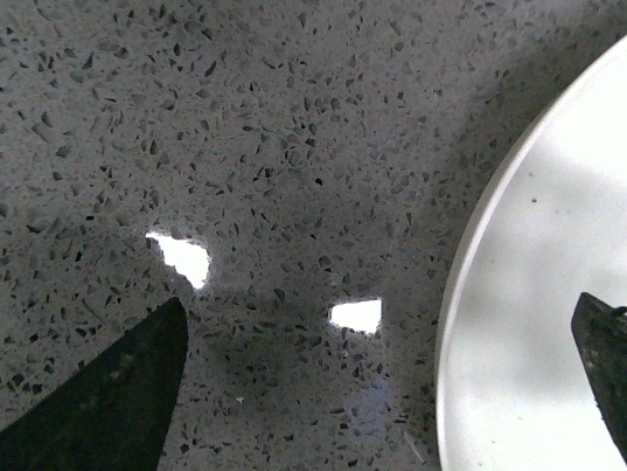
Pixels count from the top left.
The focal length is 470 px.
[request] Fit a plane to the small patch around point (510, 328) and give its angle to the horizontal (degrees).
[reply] 1
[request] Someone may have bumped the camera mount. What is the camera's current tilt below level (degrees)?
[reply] 79
